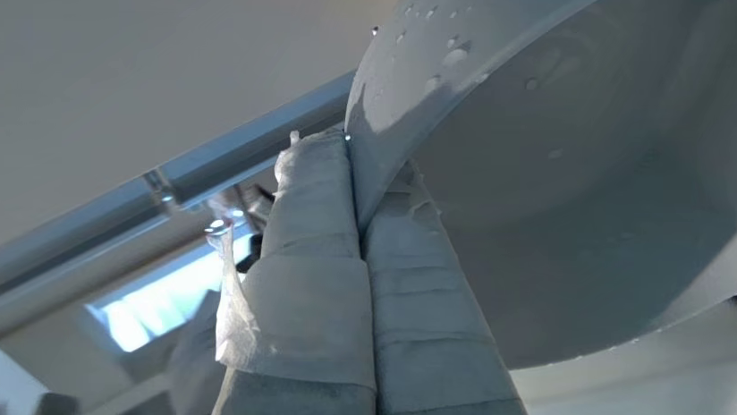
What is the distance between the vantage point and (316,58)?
1.738 feet

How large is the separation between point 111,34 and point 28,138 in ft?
0.359

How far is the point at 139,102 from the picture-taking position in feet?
1.526

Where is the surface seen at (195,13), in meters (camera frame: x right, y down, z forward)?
(-0.140, -0.157, 0.446)

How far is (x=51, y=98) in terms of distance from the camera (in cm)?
42.4

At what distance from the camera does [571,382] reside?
37.1 cm

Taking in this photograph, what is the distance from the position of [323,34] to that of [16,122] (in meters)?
0.271

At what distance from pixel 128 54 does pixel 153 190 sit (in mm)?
145

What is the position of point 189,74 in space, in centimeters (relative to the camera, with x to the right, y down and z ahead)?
(-15.4, -11.4, 47.5)

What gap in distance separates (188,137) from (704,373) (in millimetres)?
426

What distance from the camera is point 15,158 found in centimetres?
43.6

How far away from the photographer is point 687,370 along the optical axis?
1.284ft

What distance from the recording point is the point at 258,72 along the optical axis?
508 millimetres

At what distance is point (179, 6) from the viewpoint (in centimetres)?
43.6

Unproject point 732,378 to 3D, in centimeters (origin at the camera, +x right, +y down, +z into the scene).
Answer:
(22.8, 10.8, 40.3)

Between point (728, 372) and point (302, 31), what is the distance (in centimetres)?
40.0

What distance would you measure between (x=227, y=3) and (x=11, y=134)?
203 mm

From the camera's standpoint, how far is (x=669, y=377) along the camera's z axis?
1.273 ft
